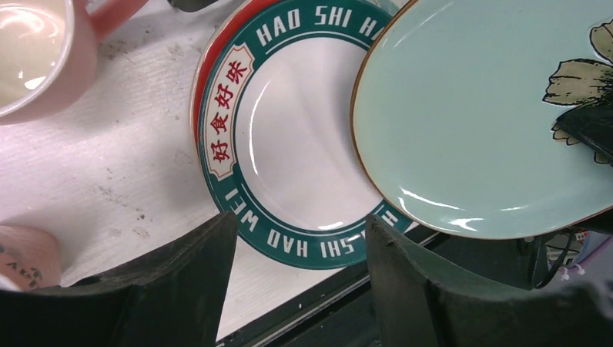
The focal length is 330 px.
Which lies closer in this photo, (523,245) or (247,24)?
(247,24)

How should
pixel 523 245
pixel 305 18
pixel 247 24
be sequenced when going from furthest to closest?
1. pixel 523 245
2. pixel 305 18
3. pixel 247 24

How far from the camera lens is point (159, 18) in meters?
0.222

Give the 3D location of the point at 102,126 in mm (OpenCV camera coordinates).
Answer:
(-132, -31, 217)

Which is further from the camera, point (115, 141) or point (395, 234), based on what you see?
point (115, 141)

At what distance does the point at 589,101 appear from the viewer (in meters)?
0.201

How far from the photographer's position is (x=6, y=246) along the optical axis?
15.5 cm

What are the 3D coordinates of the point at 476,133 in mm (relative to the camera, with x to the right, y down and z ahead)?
(117, -28, 227)

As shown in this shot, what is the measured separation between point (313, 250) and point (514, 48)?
188 mm

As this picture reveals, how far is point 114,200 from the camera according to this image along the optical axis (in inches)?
8.88

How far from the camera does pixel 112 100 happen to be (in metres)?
0.218

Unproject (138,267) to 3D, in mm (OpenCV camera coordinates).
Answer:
(-43, 24, 85)

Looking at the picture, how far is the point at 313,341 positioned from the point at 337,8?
11.04 inches

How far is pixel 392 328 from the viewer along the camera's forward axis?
99 millimetres

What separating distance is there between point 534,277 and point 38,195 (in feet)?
1.674

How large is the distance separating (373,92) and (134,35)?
159mm

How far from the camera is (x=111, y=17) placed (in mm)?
177

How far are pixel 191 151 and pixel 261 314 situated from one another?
0.483 feet

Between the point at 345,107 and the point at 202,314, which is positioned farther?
the point at 345,107

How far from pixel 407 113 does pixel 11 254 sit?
0.230m

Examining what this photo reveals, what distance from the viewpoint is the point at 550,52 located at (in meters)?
0.193

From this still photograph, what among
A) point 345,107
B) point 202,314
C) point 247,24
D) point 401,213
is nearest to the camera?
point 202,314

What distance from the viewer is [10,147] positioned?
20.0 cm
